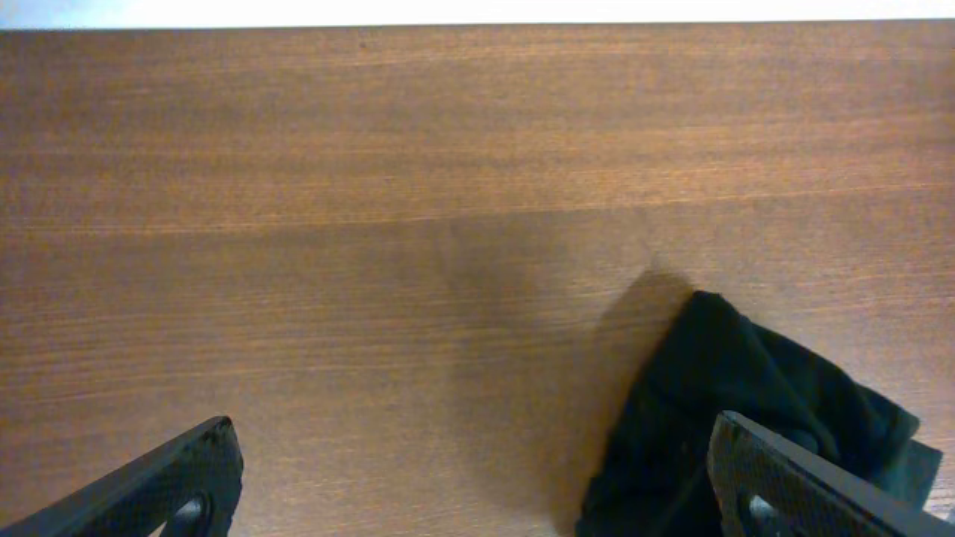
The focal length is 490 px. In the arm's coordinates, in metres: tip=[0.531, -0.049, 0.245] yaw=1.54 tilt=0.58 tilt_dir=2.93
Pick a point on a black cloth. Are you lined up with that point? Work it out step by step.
Black cloth: at (727, 366)
Going straight down, the gripper lands at: (437, 355)
Gap right in the image ≈ 0.197 m
Gap up in the image ≈ -0.005 m
Image right, in the arm's axes = (cos(yaw), sin(yaw)) = (cos(1.54), sin(1.54)) = (0.031, 1.000)
Image up, in the arm's axes = (-sin(yaw), cos(yaw)) = (-1.000, 0.031)
Move = gap right × image right + gap up × image up = 0.197 × (0.031, 1.000) + (-0.005) × (-1.000, 0.031) = (0.011, 0.197) m
Goal = tip + move = (0.531, -0.049) + (0.011, 0.197) = (0.542, 0.148) m
Distance to move = √(0.011² + 0.197²) = 0.197 m
Lined up (within 0.02 m)? 0.197 ≥ 0.02, so no
